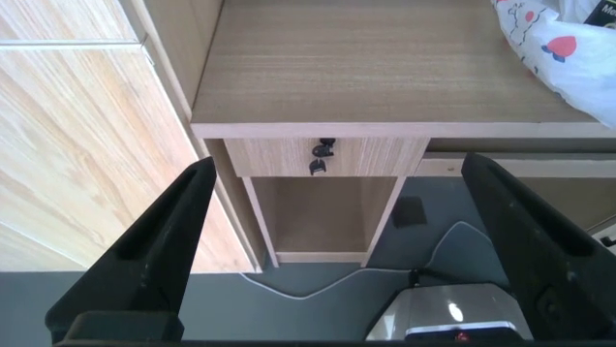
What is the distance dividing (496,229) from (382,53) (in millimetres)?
422

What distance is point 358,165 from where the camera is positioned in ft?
1.661

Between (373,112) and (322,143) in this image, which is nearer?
(373,112)

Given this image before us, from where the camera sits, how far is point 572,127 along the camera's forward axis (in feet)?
1.352

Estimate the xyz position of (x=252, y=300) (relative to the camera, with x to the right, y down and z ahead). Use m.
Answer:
(-0.171, 0.398, 0.975)

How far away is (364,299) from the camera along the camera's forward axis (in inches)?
38.08

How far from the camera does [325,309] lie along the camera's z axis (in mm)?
953

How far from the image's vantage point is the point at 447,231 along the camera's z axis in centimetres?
107.8

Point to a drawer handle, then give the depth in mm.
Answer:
(323, 153), 443 mm

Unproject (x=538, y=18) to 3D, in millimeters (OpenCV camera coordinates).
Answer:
(254, -170, 351)

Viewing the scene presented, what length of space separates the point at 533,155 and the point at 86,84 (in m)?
0.629

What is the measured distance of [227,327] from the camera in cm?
93.5

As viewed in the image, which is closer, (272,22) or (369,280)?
(272,22)

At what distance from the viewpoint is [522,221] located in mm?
94

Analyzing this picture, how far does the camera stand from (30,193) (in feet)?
1.836

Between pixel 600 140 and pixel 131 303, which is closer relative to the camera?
pixel 131 303

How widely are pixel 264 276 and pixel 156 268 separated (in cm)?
98.5

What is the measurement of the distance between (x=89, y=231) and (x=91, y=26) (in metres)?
0.572
